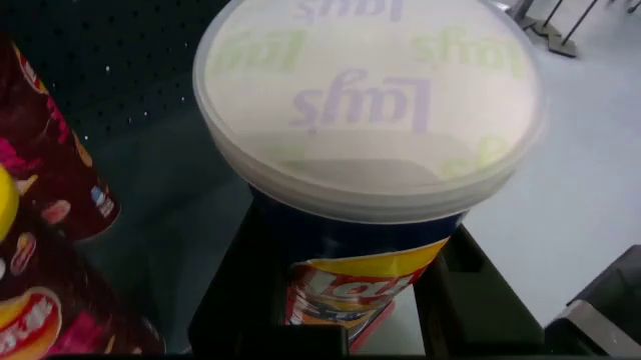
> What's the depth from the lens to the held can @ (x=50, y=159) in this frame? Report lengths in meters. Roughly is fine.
0.25 meters
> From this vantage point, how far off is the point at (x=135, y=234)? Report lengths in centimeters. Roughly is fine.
33 centimeters
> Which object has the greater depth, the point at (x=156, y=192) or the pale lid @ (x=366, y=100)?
The point at (x=156, y=192)
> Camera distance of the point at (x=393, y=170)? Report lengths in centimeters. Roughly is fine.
5 centimeters
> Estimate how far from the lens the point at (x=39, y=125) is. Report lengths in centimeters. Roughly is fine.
23 centimeters
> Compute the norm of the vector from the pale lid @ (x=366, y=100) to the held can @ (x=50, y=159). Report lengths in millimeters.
290 millimeters
